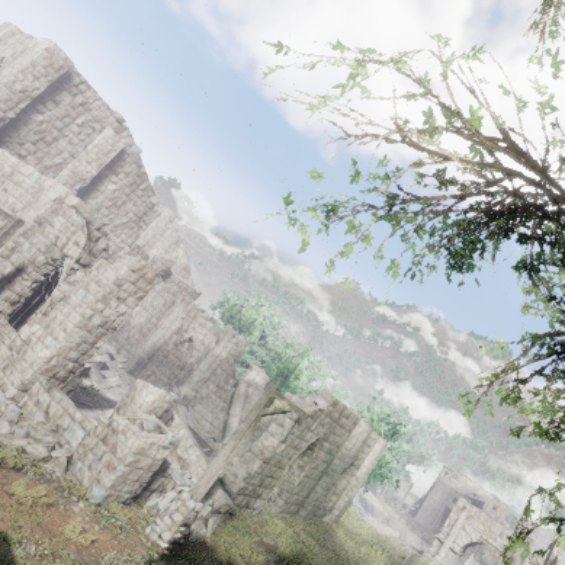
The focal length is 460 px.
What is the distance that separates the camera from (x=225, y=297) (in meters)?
46.5

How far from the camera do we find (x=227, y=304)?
154ft

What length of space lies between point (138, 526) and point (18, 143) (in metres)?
22.3

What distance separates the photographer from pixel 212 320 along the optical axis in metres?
32.5

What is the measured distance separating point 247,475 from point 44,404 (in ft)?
25.0

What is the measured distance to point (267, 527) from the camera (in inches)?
741

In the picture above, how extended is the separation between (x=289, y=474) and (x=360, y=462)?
7738mm

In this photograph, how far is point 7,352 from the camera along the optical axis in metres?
16.3

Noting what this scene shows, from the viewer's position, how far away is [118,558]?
10493 mm

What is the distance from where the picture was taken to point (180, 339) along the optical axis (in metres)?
32.3

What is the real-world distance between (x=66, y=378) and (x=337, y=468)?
14396 millimetres

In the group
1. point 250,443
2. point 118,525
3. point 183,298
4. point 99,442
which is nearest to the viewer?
point 118,525

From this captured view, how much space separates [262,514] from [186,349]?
553 inches

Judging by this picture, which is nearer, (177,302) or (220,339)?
(220,339)

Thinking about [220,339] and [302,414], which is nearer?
[302,414]

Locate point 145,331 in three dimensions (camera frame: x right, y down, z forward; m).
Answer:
(-9.05, 3.48, 33.75)

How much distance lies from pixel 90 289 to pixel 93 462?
218 inches

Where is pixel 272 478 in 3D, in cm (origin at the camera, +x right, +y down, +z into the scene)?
(-28, 824, 1957)

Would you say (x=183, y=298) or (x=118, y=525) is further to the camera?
(x=183, y=298)

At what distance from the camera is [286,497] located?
2167cm

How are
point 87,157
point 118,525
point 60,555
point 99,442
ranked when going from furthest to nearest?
point 87,157
point 99,442
point 118,525
point 60,555

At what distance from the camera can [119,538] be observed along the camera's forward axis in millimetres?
11337

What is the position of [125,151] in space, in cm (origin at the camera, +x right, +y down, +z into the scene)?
(-952, -814, 3121)
